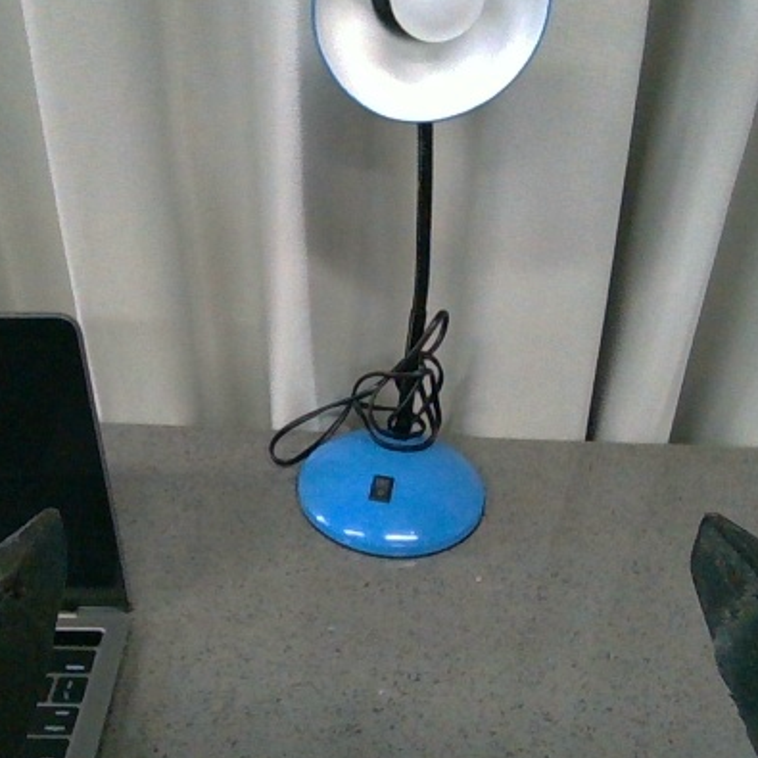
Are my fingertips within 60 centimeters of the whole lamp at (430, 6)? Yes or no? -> yes
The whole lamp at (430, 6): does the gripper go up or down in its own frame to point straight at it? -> up
